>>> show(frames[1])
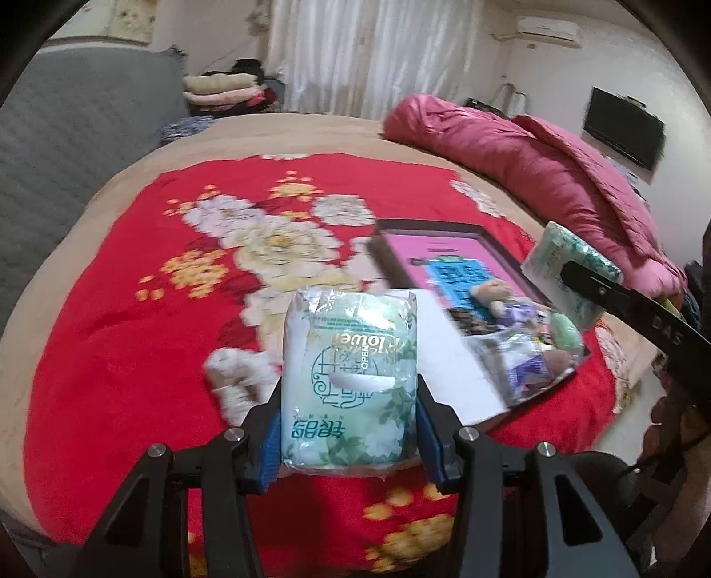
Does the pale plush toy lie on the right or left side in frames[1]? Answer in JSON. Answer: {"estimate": "left"}
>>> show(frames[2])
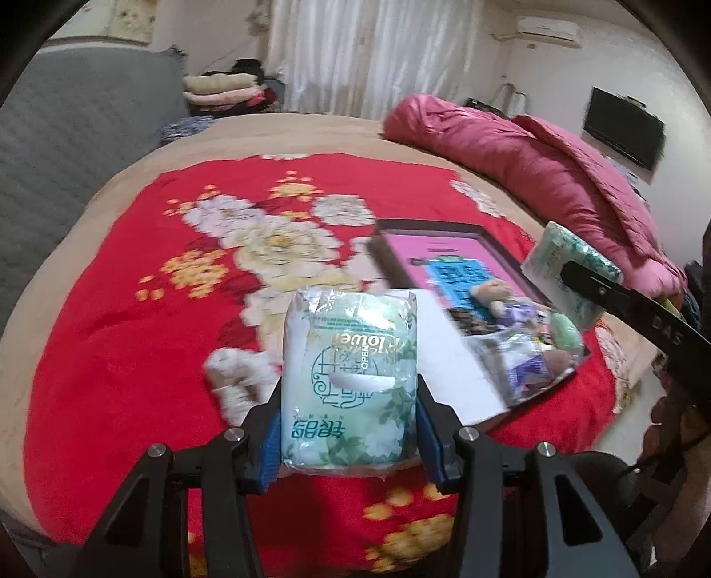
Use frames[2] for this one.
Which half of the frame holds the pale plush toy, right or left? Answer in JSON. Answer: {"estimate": "left"}
